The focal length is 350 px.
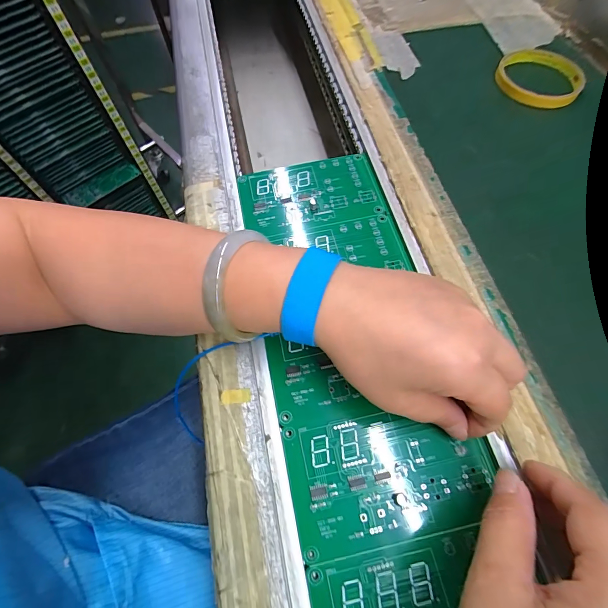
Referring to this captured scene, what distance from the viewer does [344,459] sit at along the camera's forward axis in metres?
0.217

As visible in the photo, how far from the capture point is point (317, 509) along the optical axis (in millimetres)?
206

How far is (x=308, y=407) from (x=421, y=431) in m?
0.074

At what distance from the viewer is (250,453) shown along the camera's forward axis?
0.211m

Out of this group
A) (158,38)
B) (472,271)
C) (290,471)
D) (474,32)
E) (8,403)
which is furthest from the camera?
(158,38)

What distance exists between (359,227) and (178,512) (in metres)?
0.337

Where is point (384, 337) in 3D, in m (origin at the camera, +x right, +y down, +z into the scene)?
(0.039, 0.016, 0.169)

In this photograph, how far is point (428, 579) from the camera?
0.190 m

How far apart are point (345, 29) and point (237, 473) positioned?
472mm

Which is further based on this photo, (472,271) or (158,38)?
(158,38)

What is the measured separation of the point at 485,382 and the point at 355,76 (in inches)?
13.80

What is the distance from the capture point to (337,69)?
39.1 centimetres

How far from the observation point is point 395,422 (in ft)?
0.742

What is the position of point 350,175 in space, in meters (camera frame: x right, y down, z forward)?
(0.043, -0.118, 0.320)

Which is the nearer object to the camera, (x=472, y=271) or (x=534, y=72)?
(x=472, y=271)

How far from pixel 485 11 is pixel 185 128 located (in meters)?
0.394

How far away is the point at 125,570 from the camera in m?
0.285

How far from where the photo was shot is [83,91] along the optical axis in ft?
1.977

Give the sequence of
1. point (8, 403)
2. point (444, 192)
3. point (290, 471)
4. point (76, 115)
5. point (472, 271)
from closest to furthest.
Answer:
point (290, 471) → point (472, 271) → point (444, 192) → point (76, 115) → point (8, 403)

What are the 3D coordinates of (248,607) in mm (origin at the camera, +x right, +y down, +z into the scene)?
(-28, 156, 179)

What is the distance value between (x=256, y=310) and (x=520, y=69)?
1.370 feet

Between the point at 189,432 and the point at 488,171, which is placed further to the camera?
the point at 189,432

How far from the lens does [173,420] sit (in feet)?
1.295
